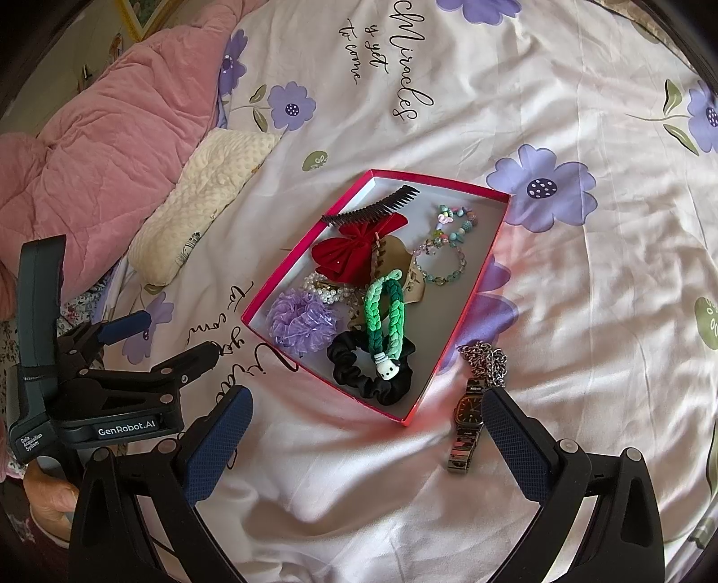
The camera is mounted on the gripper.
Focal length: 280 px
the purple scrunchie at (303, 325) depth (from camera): 257 millimetres
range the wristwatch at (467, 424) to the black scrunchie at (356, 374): 100 millimetres
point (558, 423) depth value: 162 millimetres
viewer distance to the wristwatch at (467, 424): 197 millimetres
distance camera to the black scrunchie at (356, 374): 224 millimetres
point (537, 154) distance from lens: 298 millimetres
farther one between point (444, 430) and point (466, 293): point (466, 293)
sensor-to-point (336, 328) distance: 265 millimetres
